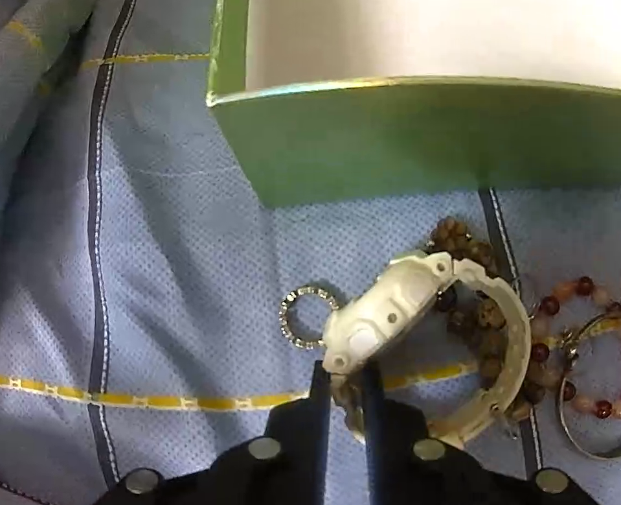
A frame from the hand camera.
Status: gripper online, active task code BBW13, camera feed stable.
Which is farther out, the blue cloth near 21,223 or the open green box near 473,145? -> blue cloth
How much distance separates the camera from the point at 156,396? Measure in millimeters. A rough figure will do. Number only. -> 132
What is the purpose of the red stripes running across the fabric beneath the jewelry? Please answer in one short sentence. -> The stripes running across the fabric are yellow, not red.
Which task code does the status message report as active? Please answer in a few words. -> Task code BBW13
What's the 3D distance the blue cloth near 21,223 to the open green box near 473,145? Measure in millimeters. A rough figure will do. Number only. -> 197
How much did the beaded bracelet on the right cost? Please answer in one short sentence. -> The price of the beaded bracelet cannot be determined from the photo.
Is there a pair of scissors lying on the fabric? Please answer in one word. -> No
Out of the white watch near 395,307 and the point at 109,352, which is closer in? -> white watch near 395,307
